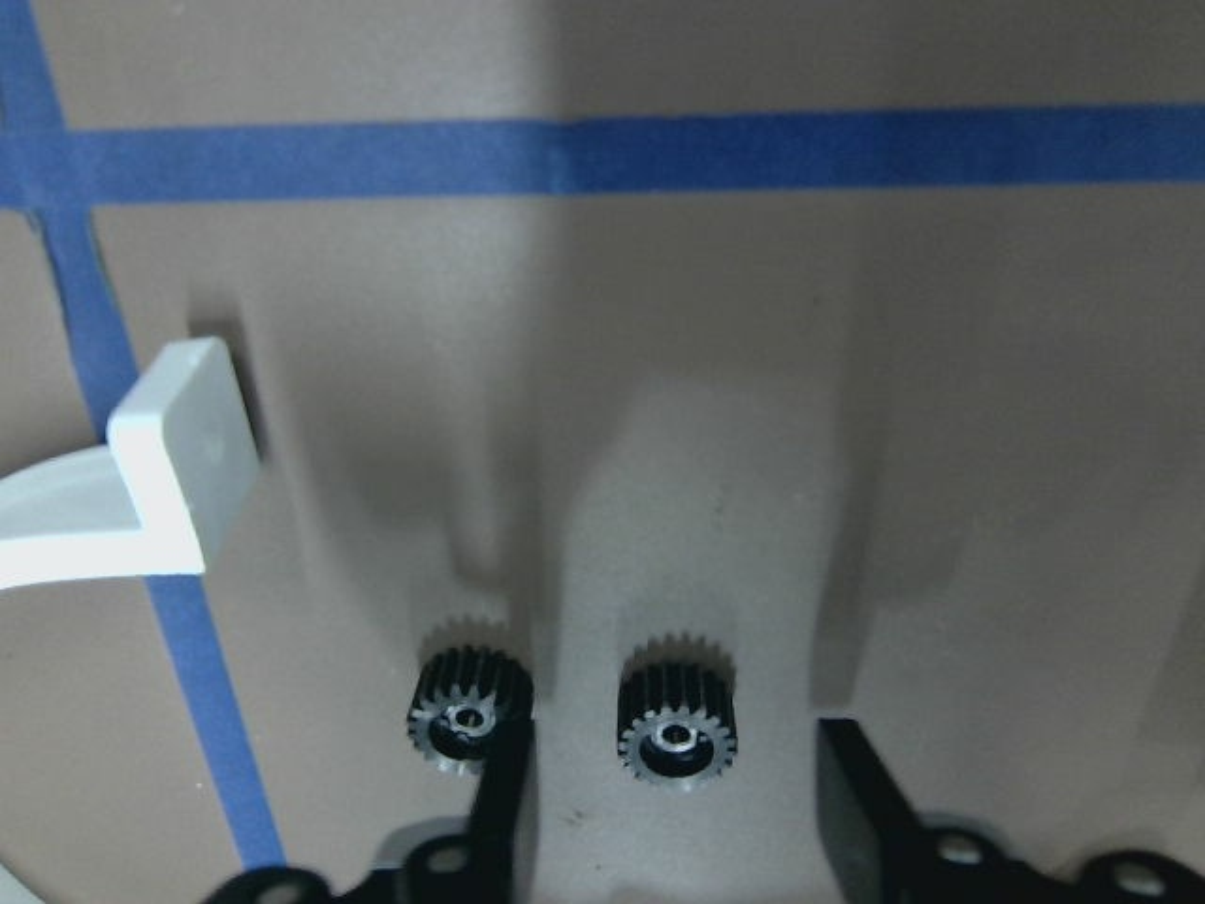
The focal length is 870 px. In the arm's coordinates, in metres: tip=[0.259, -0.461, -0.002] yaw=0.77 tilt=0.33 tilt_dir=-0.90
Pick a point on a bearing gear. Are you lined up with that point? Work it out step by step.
Bearing gear: at (475, 688)
Spot straight below the gripper: (675, 768)
Error right in the image ≈ -0.035 m
Error up in the image ≈ 0.020 m
Image right, in the arm's axes = (cos(yaw), sin(yaw)) = (cos(0.77), sin(0.77)) = (0.718, 0.696)
Image up, in the arm's axes = (-sin(yaw), cos(yaw)) = (-0.696, 0.718)
Move = error right × image right + error up × image up = -0.035 × (0.718, 0.696) + 0.020 × (-0.696, 0.718) = (-0.039, -0.010) m
Target = tip + move = (0.259, -0.461) + (-0.039, -0.010) = (0.220, -0.471) m
Distance to move = √((-0.039)² + (-0.010)²) = 0.040 m
Lined up (within 0.02 m)? 0.040 ≥ 0.02, so no
